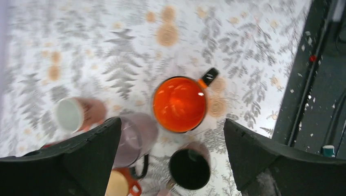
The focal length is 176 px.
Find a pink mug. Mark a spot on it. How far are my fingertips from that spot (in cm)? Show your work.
Where the fingertips would meet: at (171, 122), depth: about 14.9 cm
Pink mug: at (79, 114), depth: about 32.6 cm
Ahead = object depth - fingertip depth = 32.6 - 14.9 = 17.7 cm
Right of the fingertips: about -17.4 cm
Down from the fingertips: about 0.8 cm
Straight-line distance = sqrt(ahead^2 + right^2 + down^2) = sqrt(17.7^2 + (-17.4)^2 + 0.8^2) = 24.8 cm
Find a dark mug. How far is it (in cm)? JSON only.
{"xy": [190, 168], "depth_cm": 32.6}
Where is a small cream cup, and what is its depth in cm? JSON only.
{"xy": [118, 183], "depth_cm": 34.5}
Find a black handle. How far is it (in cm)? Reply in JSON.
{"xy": [209, 76], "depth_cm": 32.0}
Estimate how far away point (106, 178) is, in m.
0.118
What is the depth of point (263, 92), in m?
0.312
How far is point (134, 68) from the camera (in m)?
0.383
